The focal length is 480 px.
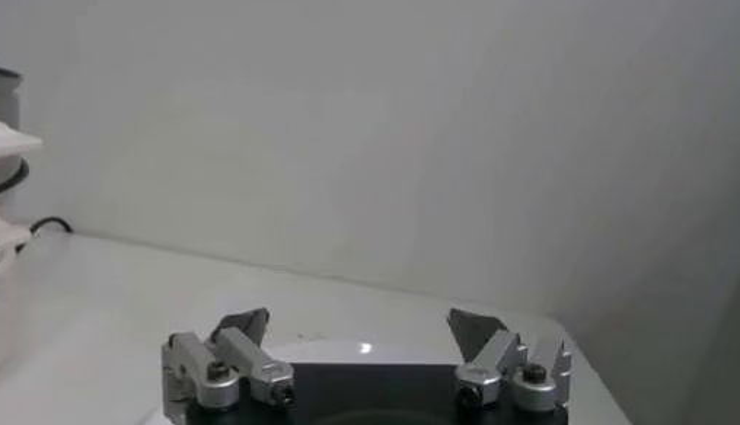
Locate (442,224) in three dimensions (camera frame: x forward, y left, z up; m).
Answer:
(0.583, -0.085, -0.015)

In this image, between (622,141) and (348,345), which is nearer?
(348,345)

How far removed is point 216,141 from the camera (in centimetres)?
57.5

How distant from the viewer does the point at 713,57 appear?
515mm

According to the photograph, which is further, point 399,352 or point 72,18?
point 72,18

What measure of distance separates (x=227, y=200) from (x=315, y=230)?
4.56 inches

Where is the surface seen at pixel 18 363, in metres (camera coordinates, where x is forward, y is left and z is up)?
(0.362, 0.278, -0.119)

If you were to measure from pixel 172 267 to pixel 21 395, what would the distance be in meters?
0.247

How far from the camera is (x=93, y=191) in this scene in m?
0.604

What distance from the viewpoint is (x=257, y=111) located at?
56.3cm

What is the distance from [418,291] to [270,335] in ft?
0.701

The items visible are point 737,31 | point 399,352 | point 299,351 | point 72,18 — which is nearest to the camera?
point 299,351

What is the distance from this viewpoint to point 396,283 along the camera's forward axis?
60.8 centimetres

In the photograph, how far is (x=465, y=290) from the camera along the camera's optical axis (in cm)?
60.4

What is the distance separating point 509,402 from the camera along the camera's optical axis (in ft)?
0.503

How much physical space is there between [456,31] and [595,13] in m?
0.140

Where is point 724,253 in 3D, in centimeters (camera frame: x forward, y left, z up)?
(56.8, -39.8, -4.7)

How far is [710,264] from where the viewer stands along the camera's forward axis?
57.2 centimetres

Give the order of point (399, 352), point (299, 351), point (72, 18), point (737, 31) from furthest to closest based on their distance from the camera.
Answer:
point (72, 18) > point (737, 31) > point (399, 352) > point (299, 351)

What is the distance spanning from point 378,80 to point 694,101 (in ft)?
1.093

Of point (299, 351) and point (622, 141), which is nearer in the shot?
point (299, 351)

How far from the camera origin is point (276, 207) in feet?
1.938

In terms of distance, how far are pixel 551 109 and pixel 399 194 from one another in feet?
0.622
